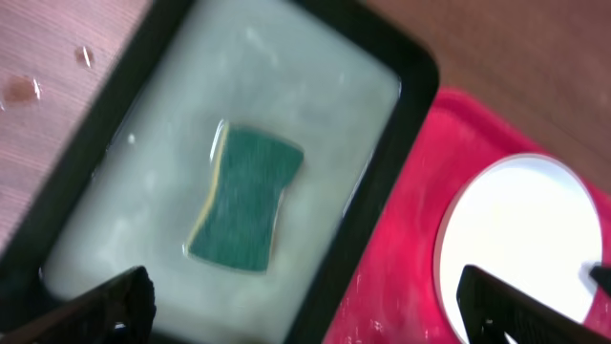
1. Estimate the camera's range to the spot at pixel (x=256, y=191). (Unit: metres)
Around 0.203 metres.
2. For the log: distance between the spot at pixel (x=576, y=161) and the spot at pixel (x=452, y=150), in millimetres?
Around 159 millimetres.
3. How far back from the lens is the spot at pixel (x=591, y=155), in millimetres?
Around 327 millimetres.
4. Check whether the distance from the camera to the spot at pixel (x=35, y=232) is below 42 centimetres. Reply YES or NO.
YES.
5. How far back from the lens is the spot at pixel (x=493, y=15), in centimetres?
Around 29.1 centimetres.
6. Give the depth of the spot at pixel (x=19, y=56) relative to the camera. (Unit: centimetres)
Around 19.2 centimetres.
